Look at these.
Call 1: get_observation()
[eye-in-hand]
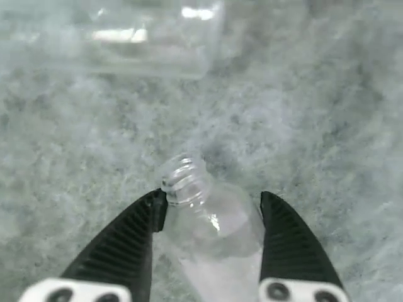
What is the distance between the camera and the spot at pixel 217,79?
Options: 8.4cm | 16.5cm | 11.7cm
11.7cm
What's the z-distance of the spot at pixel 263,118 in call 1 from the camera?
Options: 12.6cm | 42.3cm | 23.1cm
12.6cm
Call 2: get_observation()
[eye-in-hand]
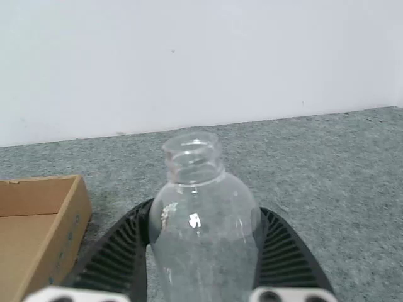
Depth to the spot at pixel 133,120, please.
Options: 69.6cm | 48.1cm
48.1cm
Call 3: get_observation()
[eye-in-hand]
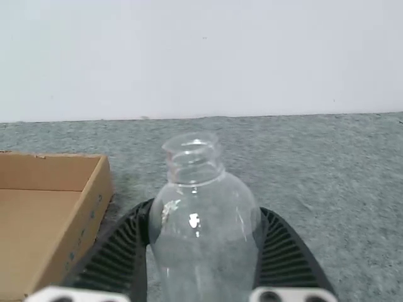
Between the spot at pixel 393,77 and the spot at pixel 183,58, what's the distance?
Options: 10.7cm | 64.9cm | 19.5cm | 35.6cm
35.6cm
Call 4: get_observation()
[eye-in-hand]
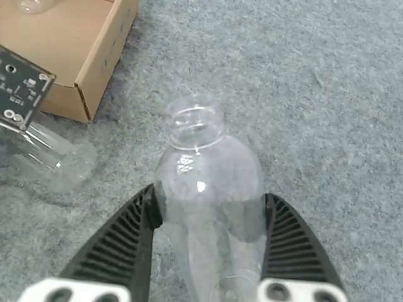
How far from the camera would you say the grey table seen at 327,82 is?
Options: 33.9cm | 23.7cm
33.9cm
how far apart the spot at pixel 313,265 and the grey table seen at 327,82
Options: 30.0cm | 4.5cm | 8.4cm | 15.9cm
30.0cm
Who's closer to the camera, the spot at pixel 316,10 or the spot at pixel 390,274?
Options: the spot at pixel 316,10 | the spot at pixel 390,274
the spot at pixel 390,274
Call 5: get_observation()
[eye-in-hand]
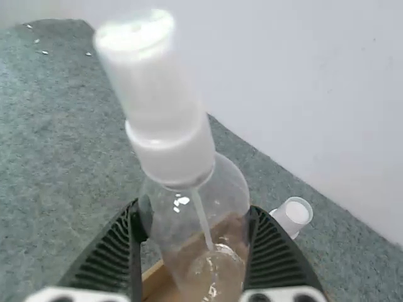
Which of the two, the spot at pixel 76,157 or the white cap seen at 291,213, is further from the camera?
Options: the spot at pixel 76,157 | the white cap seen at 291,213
the spot at pixel 76,157
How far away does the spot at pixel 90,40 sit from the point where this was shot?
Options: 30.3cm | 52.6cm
52.6cm
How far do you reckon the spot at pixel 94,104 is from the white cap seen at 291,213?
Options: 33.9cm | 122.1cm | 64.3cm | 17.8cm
33.9cm
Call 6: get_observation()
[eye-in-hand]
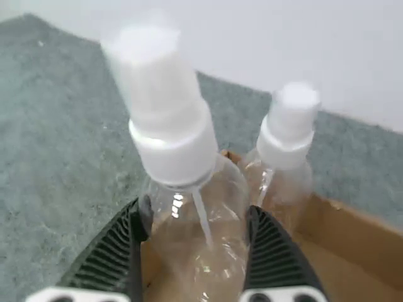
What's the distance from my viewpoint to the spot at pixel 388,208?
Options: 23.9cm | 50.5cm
23.9cm
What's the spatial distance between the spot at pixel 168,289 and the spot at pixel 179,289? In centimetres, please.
0.7cm
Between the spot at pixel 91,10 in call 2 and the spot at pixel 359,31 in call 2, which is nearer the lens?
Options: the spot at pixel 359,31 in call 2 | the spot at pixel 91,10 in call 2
the spot at pixel 91,10 in call 2
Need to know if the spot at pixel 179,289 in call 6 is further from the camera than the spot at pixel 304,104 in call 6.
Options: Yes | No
Yes
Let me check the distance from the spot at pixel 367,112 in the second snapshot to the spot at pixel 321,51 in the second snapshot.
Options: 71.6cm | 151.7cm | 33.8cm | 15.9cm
15.9cm
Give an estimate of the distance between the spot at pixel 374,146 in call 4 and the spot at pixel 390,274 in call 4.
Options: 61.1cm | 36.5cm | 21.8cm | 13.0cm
13.0cm
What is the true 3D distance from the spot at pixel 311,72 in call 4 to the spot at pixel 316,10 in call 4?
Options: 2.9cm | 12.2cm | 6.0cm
12.2cm
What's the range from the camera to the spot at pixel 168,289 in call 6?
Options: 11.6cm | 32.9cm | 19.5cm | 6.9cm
19.5cm
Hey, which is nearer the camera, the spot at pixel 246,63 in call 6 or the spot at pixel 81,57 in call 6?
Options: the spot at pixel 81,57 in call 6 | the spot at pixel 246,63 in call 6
the spot at pixel 246,63 in call 6
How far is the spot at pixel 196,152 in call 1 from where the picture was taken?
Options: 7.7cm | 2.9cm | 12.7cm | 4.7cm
12.7cm
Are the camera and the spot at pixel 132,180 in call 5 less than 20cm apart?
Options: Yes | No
No
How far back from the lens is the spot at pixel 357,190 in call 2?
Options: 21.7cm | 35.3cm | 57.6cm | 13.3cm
35.3cm
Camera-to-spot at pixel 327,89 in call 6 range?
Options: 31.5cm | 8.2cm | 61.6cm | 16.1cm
31.5cm
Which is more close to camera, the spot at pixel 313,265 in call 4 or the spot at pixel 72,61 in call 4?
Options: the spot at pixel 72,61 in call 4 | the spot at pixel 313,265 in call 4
the spot at pixel 313,265 in call 4
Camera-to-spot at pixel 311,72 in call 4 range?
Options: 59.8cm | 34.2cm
34.2cm
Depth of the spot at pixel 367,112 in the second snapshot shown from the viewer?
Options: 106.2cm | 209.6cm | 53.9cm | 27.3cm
53.9cm
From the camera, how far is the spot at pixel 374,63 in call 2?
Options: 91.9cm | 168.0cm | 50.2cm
50.2cm
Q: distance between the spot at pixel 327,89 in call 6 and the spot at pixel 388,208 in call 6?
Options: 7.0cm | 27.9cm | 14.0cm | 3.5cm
14.0cm
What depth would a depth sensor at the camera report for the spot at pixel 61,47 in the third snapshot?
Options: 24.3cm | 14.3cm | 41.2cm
41.2cm
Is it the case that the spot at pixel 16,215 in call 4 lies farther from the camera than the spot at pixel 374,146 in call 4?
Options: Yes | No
No
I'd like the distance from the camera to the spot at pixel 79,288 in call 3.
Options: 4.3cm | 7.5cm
7.5cm
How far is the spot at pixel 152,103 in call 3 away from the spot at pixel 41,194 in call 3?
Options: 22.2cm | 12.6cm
22.2cm
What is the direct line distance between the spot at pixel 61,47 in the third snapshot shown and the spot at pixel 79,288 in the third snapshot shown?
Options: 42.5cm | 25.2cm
42.5cm
